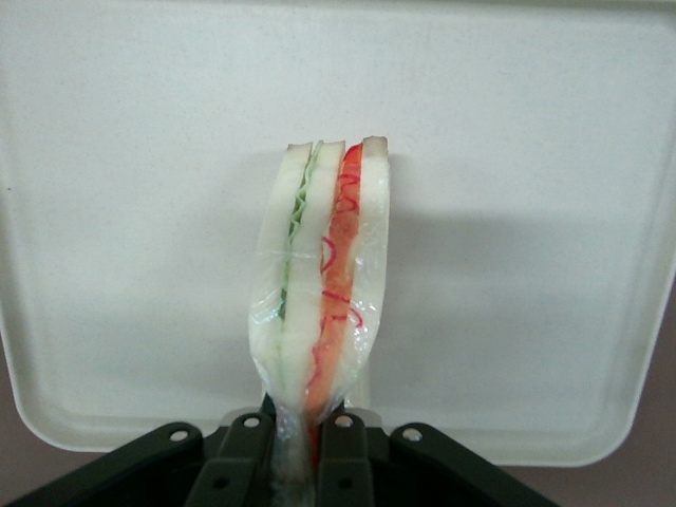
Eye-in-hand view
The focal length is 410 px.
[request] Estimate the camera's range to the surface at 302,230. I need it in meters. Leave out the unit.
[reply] 0.141
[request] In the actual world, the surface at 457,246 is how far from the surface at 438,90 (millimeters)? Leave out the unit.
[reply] 84
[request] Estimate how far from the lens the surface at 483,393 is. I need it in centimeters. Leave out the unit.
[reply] 25.7
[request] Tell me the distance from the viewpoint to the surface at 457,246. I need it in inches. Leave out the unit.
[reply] 9.1
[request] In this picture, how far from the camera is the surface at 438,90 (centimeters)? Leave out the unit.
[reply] 20.8
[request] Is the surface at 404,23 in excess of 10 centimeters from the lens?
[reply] yes
